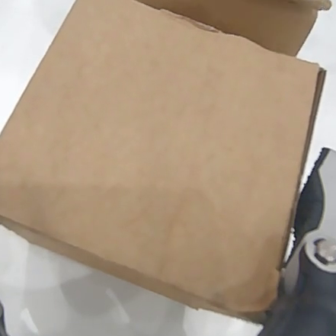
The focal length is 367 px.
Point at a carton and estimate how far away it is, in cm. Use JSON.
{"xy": [155, 138], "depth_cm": 10.2}
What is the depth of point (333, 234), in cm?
8.9
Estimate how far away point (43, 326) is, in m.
0.146
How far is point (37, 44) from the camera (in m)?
0.201
